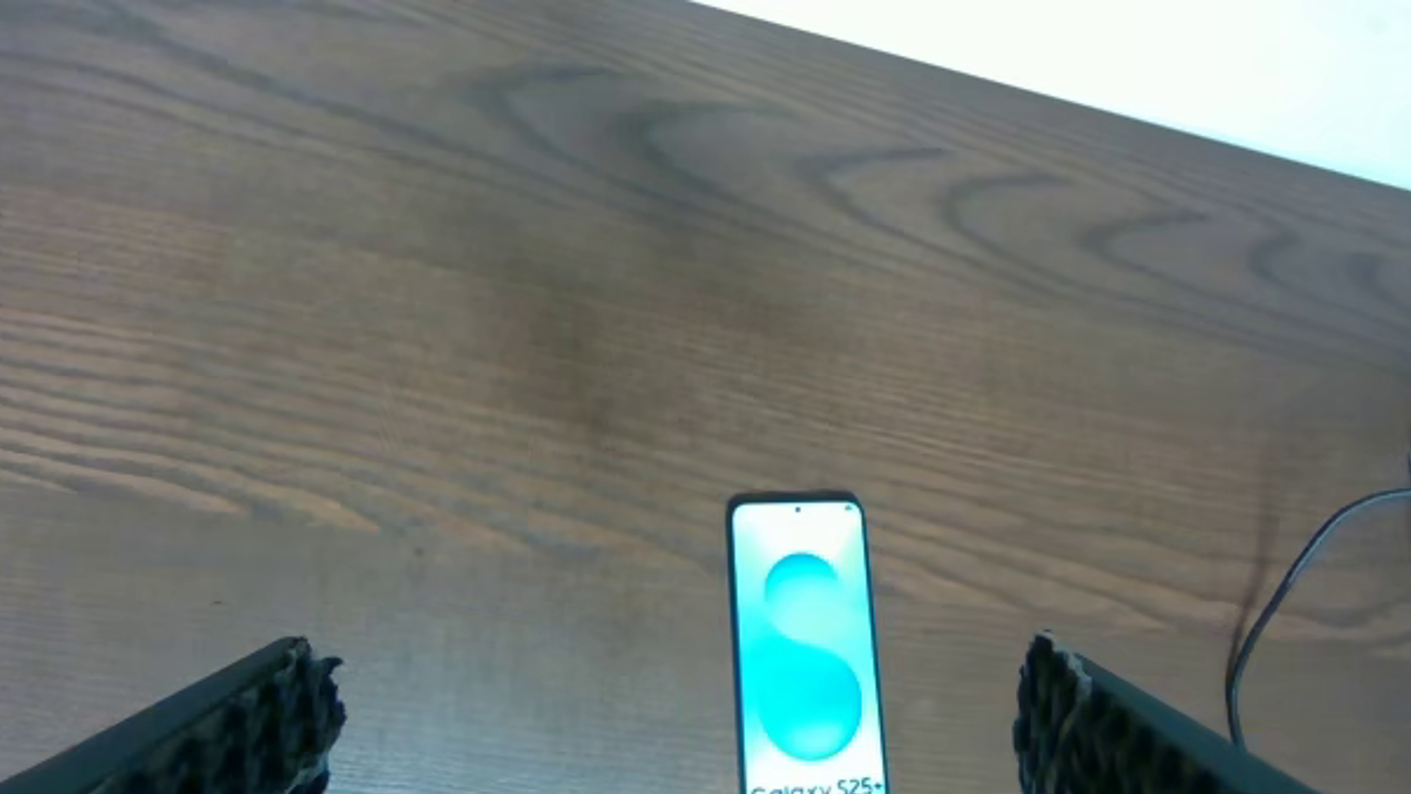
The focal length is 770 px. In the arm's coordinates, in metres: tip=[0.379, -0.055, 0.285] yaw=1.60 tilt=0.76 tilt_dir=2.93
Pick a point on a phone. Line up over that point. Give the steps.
Phone: at (811, 741)
Where the gripper would land: (546, 654)
Gap right in the picture ≈ 0.132 m
Gap up in the picture ≈ -0.041 m
Picture right, in the arm's axes = (cos(yaw), sin(yaw)) = (cos(1.60), sin(1.60)) = (-0.029, 1.000)
Picture up, in the arm's axes = (-sin(yaw), cos(yaw)) = (-1.000, -0.029)
Move = gap right × picture right + gap up × picture up = 0.132 × (-0.029, 1.000) + (-0.041) × (-1.000, -0.029) = (0.037, 0.133) m
Target = tip + move = (0.379, -0.055) + (0.037, 0.133) = (0.416, 0.078) m
Distance to move = √(0.037² + 0.133²) = 0.138 m
Already lined up (within 0.02 m)? 0.138 ≥ 0.02, so no
